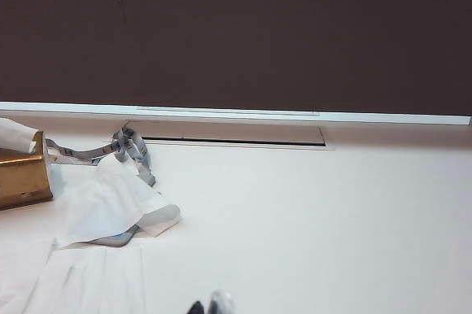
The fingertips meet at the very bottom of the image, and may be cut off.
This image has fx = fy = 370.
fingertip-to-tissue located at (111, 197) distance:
14.8 inches
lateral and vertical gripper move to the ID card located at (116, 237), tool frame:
Left: 5.0 inches, down: 7.4 inches
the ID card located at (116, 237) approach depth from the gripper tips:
8.9 inches
